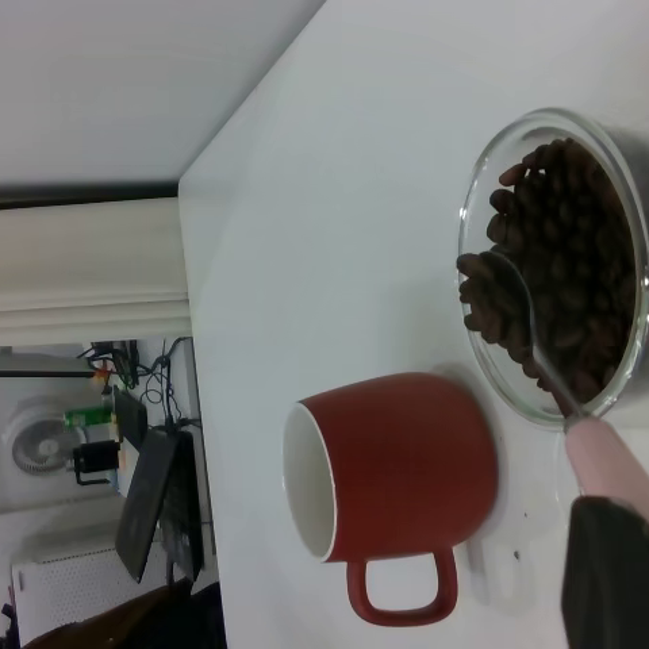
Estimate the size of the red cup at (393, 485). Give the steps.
True size ~ 12.4 cm
Edges: (367, 380), (428, 623)
Size in pixels = sqrt((428 - 367)**2 + (623 - 380)**2) = 251 px
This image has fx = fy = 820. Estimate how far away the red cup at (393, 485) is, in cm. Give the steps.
Depth = focal length * true size / size in pixels = 820 * 12.4 / 251 = 40.5 cm
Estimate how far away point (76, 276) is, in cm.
96.3
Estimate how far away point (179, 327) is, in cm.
103.3
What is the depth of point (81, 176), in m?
0.953
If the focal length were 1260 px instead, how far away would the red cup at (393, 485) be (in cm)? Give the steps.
Depth = focal length * true size / size in pixels = 1260 * 12.4 / 251 = 62.2 cm
